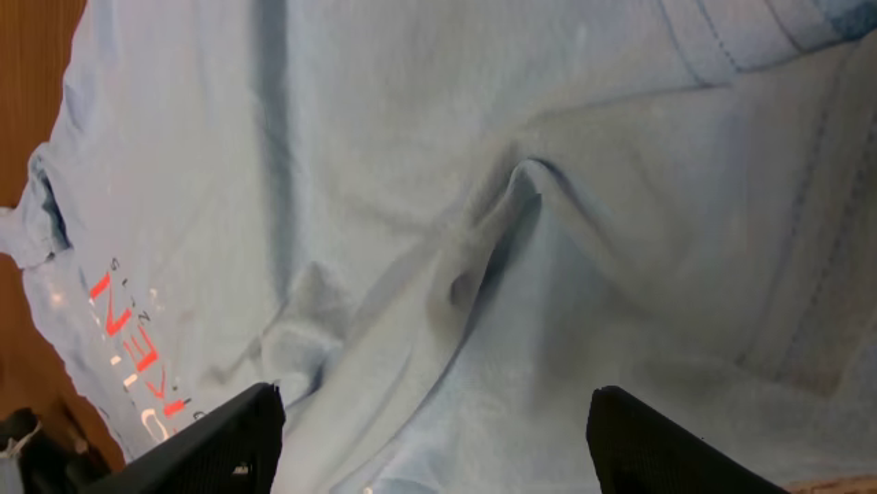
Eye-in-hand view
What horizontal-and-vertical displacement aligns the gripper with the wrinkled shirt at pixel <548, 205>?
right: 3.4 centimetres; up: 2.6 centimetres
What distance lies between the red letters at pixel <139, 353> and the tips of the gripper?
about 38.4 centimetres
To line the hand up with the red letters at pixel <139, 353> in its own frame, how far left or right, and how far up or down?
left: 25.5 centimetres; down: 17.0 centimetres
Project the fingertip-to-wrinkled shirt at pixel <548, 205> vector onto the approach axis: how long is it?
about 5.6 centimetres
